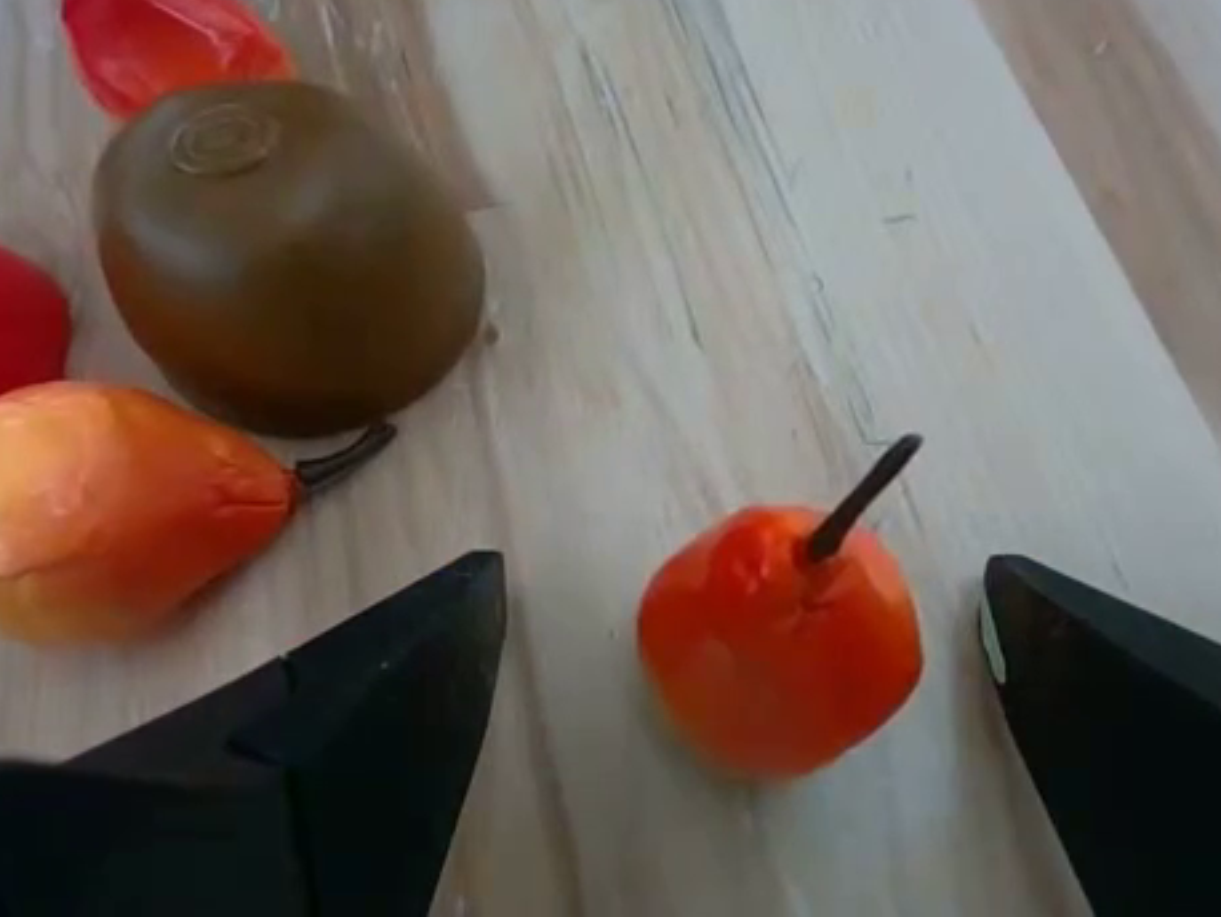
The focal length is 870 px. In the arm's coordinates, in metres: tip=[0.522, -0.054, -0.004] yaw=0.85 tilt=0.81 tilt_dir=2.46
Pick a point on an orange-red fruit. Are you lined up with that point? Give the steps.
Orange-red fruit: at (779, 635)
Where the gripper would land if it went straight down: (748, 586)
Gap right in the picture ~ 0.001 m
Gap up in the picture ~ -0.011 m
Picture right, in the arm's axes = (cos(yaw), sin(yaw)) = (cos(0.85), sin(0.85)) = (0.660, 0.751)
Picture up, in the arm's axes = (-sin(yaw), cos(yaw)) = (-0.751, 0.660)
Move = gap right * picture right + gap up * picture up = 0.001 * (0.660, 0.751) + (-0.011) * (-0.751, 0.660) = (0.009, -0.007) m
Target = tip + move = (0.522, -0.054) + (0.009, -0.007) = (0.531, -0.061) m
Length of the move = sqrt(0.009**2 + (-0.007)**2) = 0.011 m
Lined up (within 0.02 m)? 0.011 < 0.02, so yes
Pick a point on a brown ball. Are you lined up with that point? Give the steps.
Brown ball: at (294, 267)
Where the gripper would land if it went straight down: (748, 586)
Gap right in the picture ~ -0.057 m
Gap up in the picture ~ 0.036 m
Picture right, in the arm's axes = (cos(yaw), sin(yaw)) = (cos(0.85), sin(0.85)) = (0.660, 0.751)
Picture up, in the arm's axes = (-sin(yaw), cos(yaw)) = (-0.751, 0.660)
Move = gap right * picture right + gap up * picture up = -0.057 * (0.660, 0.751) + 0.036 * (-0.751, 0.660) = (-0.065, -0.019) m
Target = tip + move = (0.522, -0.054) + (-0.065, -0.019) = (0.457, -0.073) m
Length of the move = sqrt((-0.065)**2 + (-0.019)**2) = 0.068 m
Lined up (within 0.02 m)? 0.068 >= 0.02, so no
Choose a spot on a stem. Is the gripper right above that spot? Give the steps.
Stem: at (323, 473)
Where the gripper would land if it went straight down: (748, 586)
Gap right in the picture ~ -0.058 m
Gap up in the picture ~ 0.018 m
Picture right, in the arm's axes = (cos(yaw), sin(yaw)) = (cos(0.85), sin(0.85)) = (0.660, 0.751)
Picture up, in the arm's axes = (-sin(yaw), cos(yaw)) = (-0.751, 0.660)
Move = gap right * picture right + gap up * picture up = -0.058 * (0.660, 0.751) + 0.018 * (-0.751, 0.660) = (-0.052, -0.032) m
Target = tip + move = (0.522, -0.054) + (-0.052, -0.032) = (0.470, -0.086) m
Length of the move = sqrt((-0.052)**2 + (-0.032)**2) = 0.061 m
Lined up (within 0.02 m)? 0.061 >= 0.02, so no
